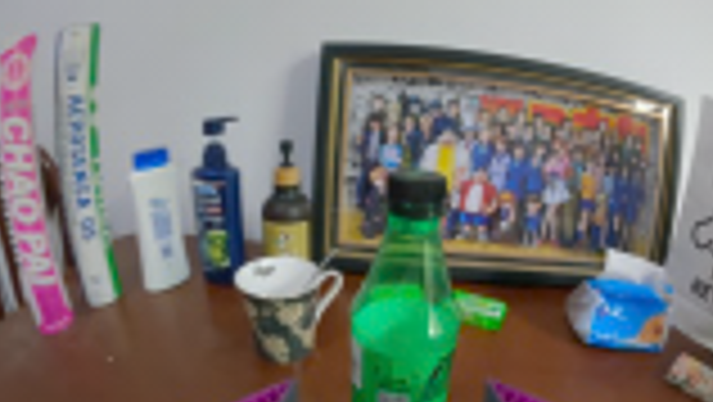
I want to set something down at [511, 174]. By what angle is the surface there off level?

Around 79 deg

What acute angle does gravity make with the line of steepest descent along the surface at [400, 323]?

Around 26 deg

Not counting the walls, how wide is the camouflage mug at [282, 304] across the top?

Around 8.5cm

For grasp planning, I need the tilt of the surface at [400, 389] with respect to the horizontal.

Around 87 deg

